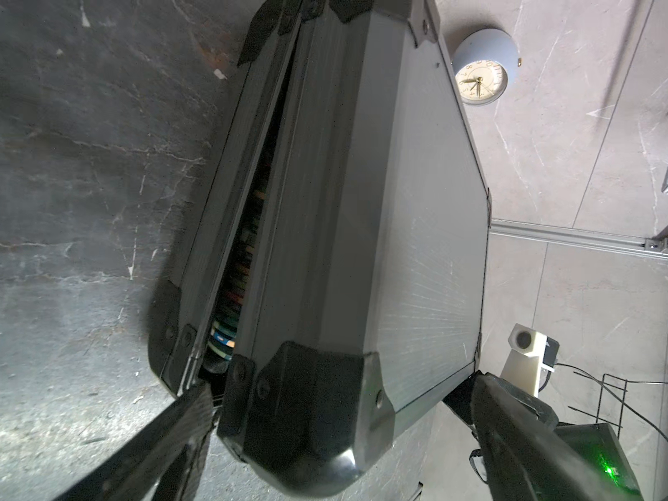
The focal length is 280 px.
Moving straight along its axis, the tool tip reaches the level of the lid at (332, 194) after 35 millimeters.
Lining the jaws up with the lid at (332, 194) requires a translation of 3 millimeters left and 57 millimeters up.
